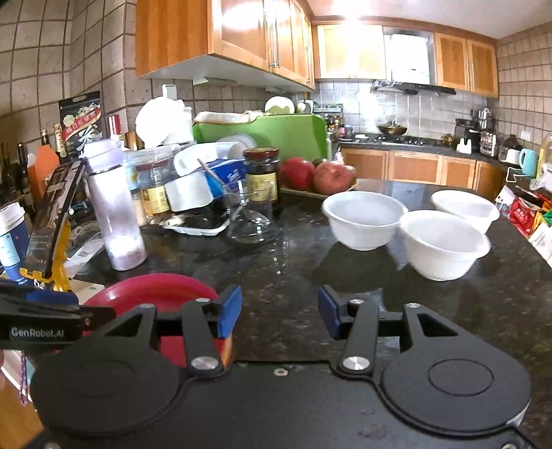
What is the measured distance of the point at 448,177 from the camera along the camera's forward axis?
2.200 m

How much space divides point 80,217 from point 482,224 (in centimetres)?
82.8

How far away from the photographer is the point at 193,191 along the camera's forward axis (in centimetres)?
41.3

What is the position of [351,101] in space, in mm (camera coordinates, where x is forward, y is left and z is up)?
(2659, -785, 1448)

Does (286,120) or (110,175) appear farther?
(286,120)

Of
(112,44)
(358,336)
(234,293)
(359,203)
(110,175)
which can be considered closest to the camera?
(358,336)

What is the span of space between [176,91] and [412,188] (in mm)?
1009

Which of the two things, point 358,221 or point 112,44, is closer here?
point 358,221

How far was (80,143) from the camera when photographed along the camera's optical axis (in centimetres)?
71.3

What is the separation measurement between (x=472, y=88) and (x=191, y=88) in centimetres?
271.7

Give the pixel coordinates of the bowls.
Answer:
[364, 219]

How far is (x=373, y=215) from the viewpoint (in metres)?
0.399

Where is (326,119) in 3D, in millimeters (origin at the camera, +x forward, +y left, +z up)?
(2614, -474, 1162)

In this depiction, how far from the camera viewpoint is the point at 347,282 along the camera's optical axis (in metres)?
0.296

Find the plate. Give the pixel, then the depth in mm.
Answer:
[155, 290], 260 mm

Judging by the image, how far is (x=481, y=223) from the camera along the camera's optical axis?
12.11 inches

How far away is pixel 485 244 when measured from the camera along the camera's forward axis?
24.3 cm

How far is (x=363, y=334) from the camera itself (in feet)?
0.226

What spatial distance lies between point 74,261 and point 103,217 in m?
0.126
